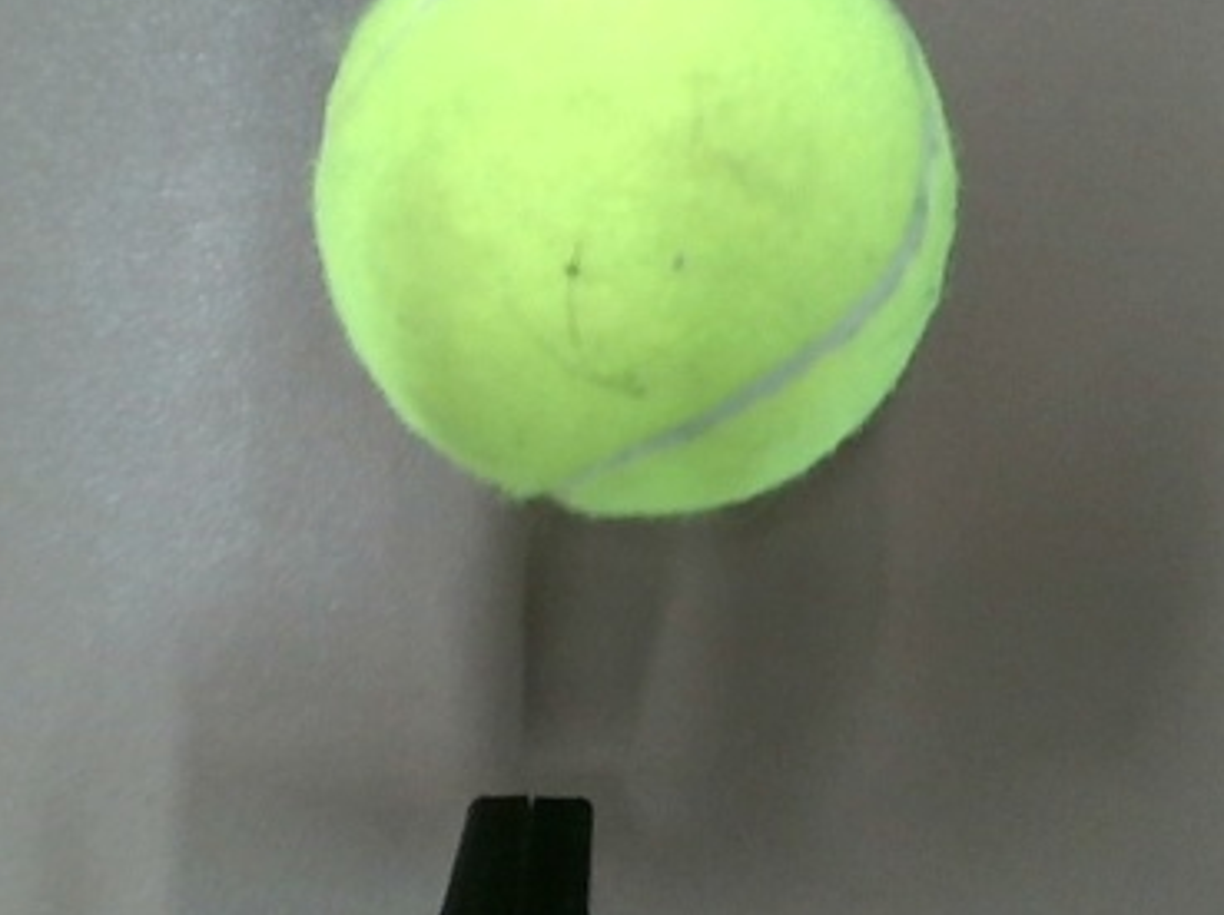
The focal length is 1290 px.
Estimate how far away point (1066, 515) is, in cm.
17.3
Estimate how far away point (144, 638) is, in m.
0.17
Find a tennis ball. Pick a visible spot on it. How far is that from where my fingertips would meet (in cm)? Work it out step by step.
Where the fingertips would meet: pixel (526, 871), depth ~ 16.4 cm
Tennis ball: pixel (638, 180), depth ~ 11.3 cm
Ahead = object depth - fingertip depth = 11.3 - 16.4 = -5.1 cm
Right of the fingertips ~ 1.3 cm
Down from the fingertips ~ -8.0 cm
Distance = sqrt(ahead**2 + right**2 + down**2) = sqrt((-5.1)**2 + 1.3**2 + (-8.0)**2) = 9.6 cm
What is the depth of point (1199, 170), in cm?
17.1
